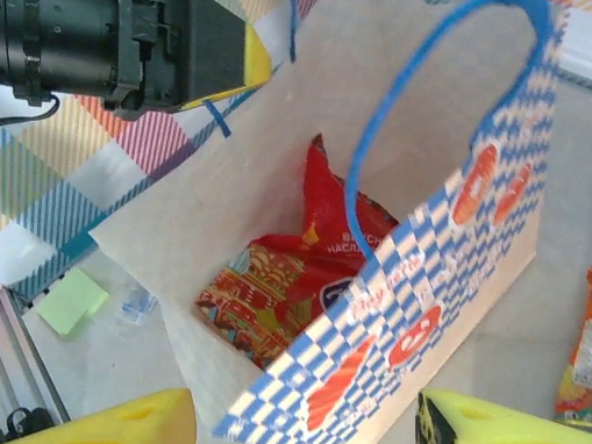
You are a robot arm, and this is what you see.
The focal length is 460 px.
point (562, 422) depth (from camera) (inches)	14.5
d(point (570, 256), point (251, 173)) (inches)	13.2
dist point (356, 99) to point (562, 422) (inches)	12.4
depth margin point (570, 256) over point (528, 430) (inches)	15.2
range to point (251, 173) (inches)	14.0
